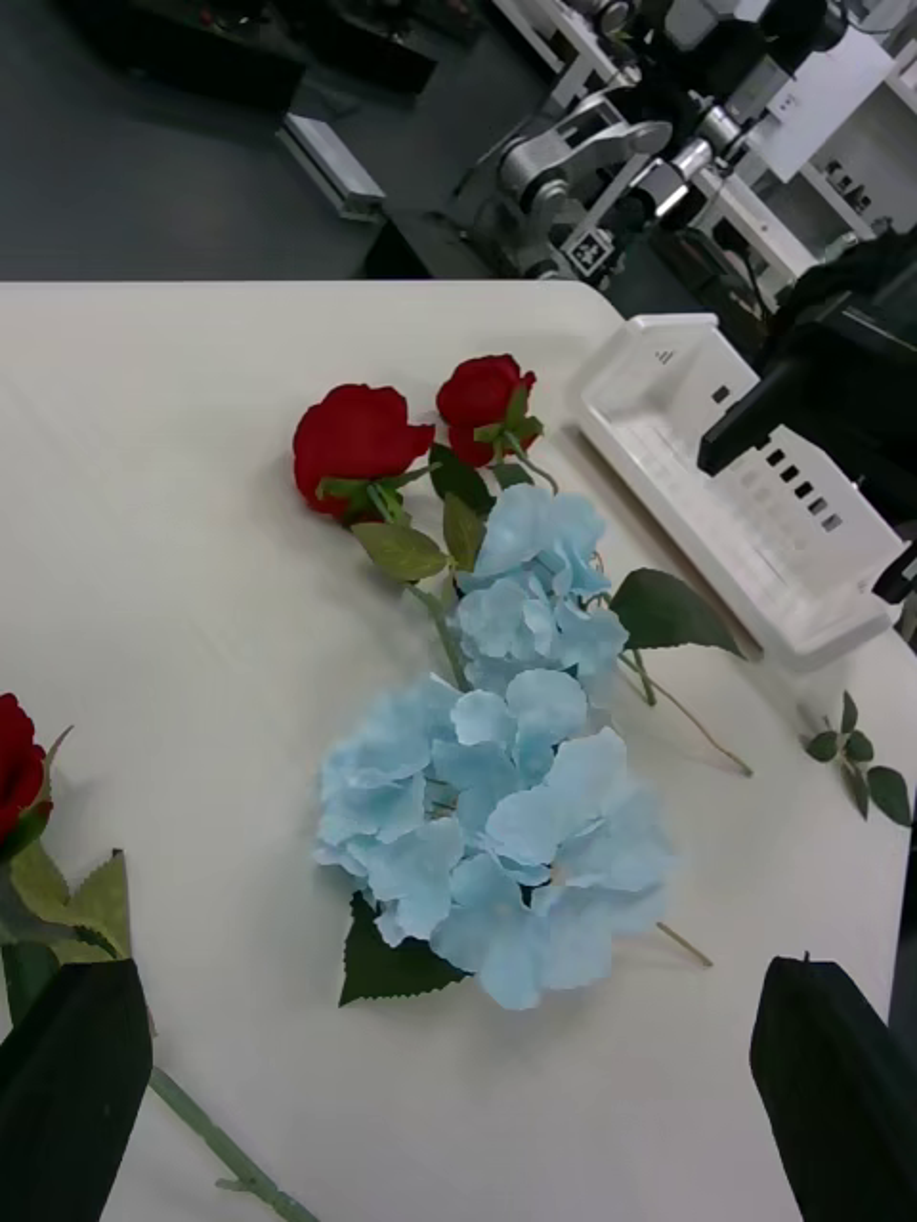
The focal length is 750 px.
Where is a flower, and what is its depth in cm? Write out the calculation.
Pixel: (344, 430)
Edge pixels: (299, 486), (404, 401)
Apparent size = √((404 − 299)² + (486 − 401)²) = 135 px
Physical size ≈ 8.6 cm
Depth = focal length × physical size ÷ apparent size = 750 × 8.6 ÷ 135 = 47.8 cm
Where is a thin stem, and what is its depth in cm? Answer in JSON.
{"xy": [705, 965], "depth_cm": 45.6}
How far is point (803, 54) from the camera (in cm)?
178.9
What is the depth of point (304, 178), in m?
2.497
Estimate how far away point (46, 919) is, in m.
0.247
